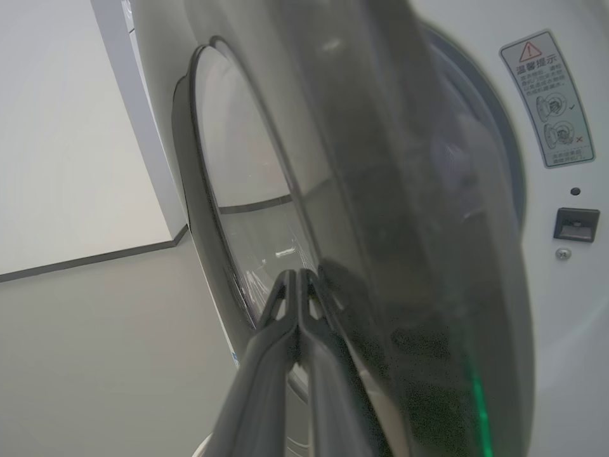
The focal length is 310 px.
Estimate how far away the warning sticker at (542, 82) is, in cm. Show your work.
Actual size ≈ 7.8 cm
Opposite edges: (524, 38), (575, 163)
Apparent size = √((575 − 524)² + (163 − 38)²) = 135 px
Depth = focal length × actual size / apparent size = 310 × 7.8 / 135 = 17.9 cm
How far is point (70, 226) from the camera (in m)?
1.478
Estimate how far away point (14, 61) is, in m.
1.236
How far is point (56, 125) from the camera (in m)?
1.376
